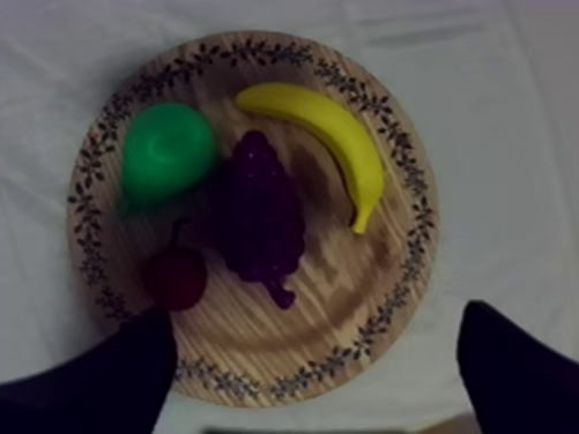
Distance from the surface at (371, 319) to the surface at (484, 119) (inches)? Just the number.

8.9

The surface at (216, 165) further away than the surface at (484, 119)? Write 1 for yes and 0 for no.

0

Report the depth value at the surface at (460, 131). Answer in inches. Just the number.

15.9

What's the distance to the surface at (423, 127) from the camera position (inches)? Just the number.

15.4

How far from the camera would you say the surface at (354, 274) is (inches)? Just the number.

14.5

